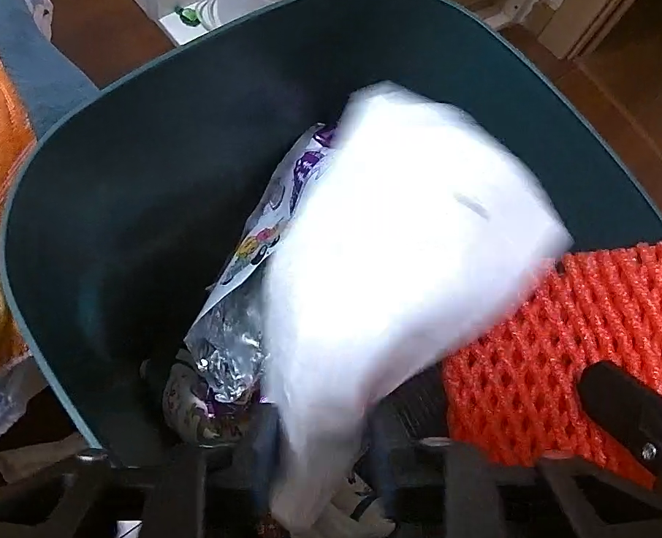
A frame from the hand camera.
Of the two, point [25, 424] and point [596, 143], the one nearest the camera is point [596, 143].
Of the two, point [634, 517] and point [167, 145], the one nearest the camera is point [634, 517].
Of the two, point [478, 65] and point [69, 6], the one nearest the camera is point [478, 65].
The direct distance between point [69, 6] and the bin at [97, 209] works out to 718 mm.
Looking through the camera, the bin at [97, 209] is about 212 mm away.
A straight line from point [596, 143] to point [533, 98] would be 35 mm long.
